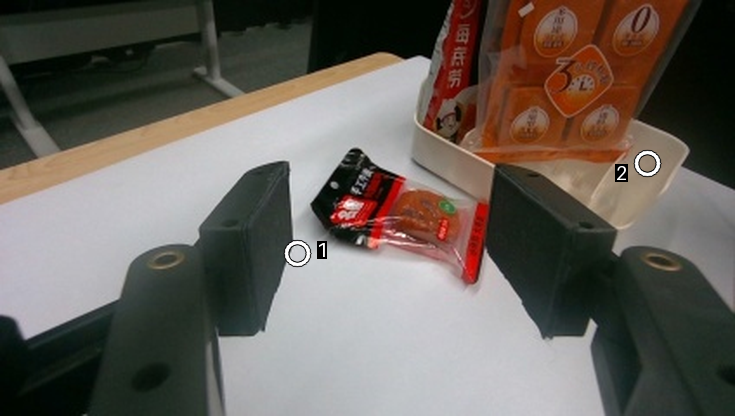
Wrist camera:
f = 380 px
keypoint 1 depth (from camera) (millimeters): 307
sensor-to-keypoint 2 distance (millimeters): 379
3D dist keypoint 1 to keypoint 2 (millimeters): 359
